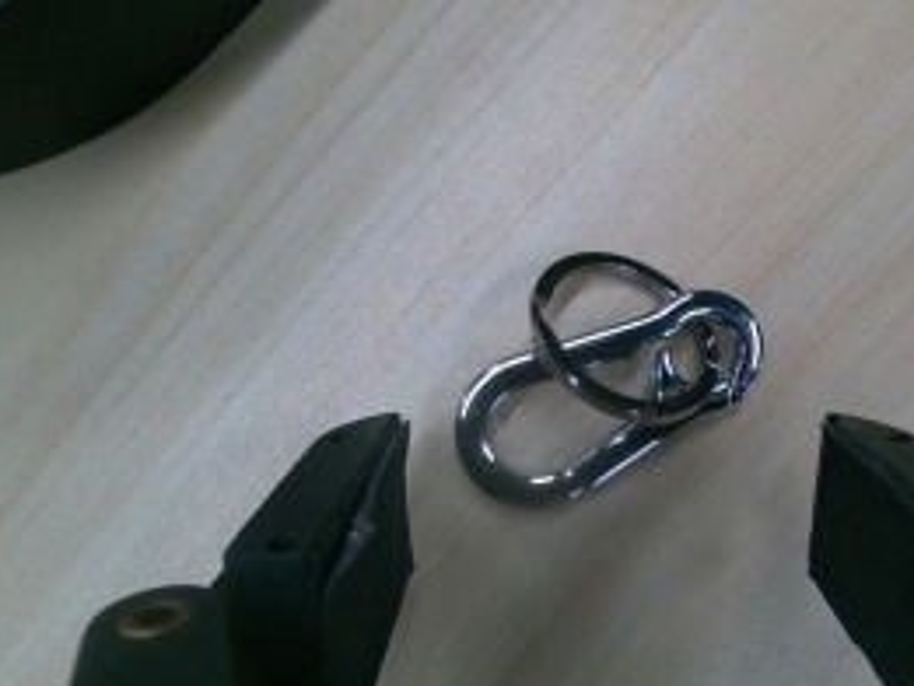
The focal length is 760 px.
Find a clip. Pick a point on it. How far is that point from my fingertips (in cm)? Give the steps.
Where the fingertips would meet: pixel (608, 463), depth ≈ 11.2 cm
Clip: pixel (712, 316), depth ≈ 11.9 cm
Ahead = object depth - fingertip depth = 11.9 - 11.2 = 0.7 cm
Right of the fingertips ≈ 1.7 cm
Down from the fingertips ≈ -2.3 cm
Total distance = sqrt(ahead^2 + right^2 + down^2) = sqrt(0.7^2 + 1.7^2 + (-2.3)^2) = 2.9 cm
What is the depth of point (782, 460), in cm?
12.1
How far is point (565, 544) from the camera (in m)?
0.118
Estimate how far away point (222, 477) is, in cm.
11.6
